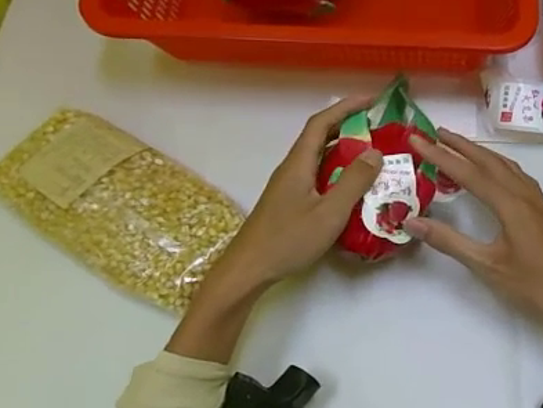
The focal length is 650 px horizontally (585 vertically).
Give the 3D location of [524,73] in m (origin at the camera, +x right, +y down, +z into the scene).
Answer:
(0.222, -0.129, 0.545)

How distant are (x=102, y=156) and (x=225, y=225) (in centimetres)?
11.8

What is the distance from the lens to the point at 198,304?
1.430ft

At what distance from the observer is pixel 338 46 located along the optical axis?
1.771 ft

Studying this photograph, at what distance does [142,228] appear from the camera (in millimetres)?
542

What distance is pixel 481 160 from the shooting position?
46.0 centimetres

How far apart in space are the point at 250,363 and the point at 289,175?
0.537ft

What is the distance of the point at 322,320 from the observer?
513mm

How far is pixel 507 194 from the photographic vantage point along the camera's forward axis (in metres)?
0.418

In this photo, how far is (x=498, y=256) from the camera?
42.5cm

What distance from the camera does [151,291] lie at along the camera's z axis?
52.4 cm

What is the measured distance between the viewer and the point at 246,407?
446mm

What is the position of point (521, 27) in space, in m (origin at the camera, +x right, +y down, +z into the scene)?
(0.186, -0.149, 0.461)

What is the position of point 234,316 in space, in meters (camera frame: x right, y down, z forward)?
(-0.021, 0.079, 0.439)
